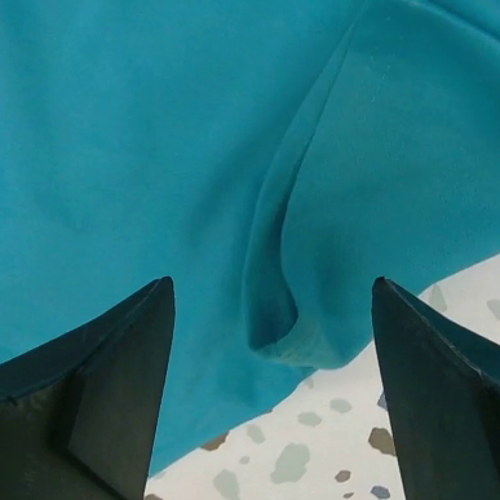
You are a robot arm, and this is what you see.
my fingertips and the teal cloth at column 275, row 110, less than 10 cm apart?
=> yes
